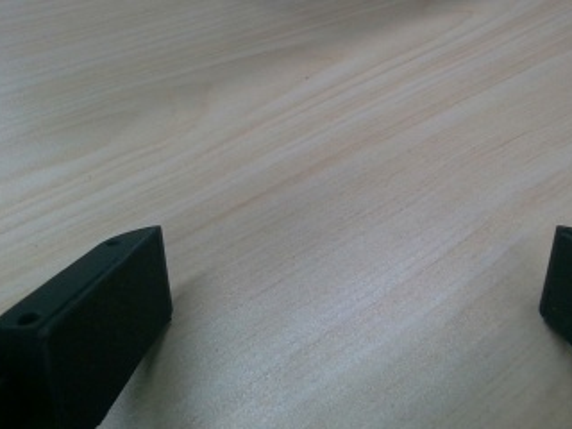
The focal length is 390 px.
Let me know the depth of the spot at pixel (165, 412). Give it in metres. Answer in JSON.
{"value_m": 0.102}

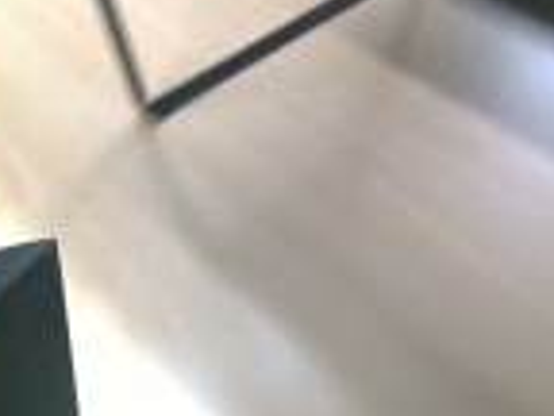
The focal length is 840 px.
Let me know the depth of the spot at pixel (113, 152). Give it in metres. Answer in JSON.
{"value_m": 0.402}

